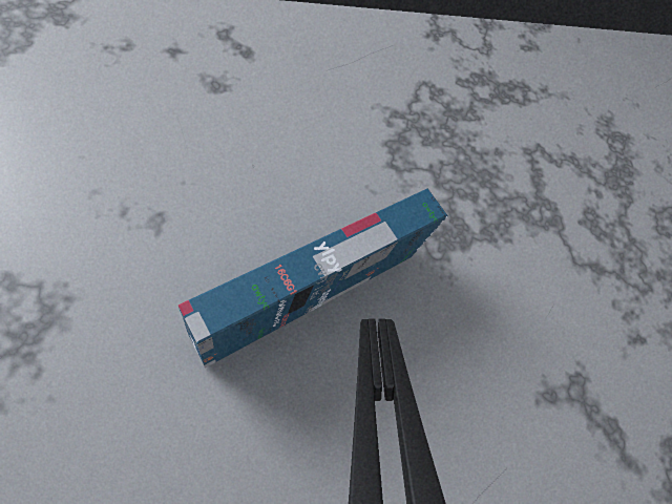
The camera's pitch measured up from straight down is 27°.
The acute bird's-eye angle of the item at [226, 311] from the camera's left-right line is 32°.
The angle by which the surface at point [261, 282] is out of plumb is 90°.
